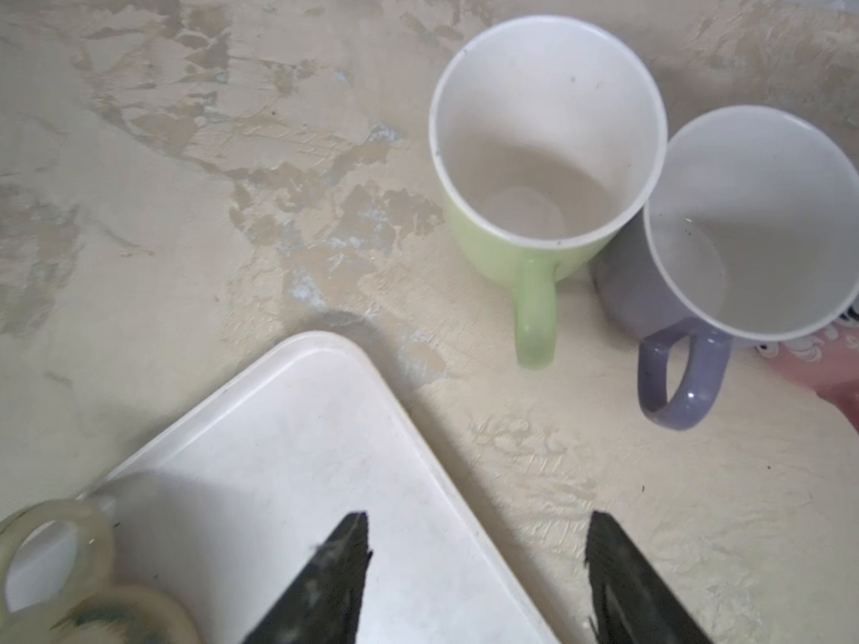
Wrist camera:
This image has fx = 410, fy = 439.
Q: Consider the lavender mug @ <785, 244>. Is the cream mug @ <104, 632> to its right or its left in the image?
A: left
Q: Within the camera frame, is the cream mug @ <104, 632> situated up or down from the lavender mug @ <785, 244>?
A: down
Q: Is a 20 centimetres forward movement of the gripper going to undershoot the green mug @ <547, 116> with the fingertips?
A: no
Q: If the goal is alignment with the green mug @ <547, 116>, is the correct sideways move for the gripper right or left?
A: right
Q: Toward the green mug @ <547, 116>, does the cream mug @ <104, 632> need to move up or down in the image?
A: up
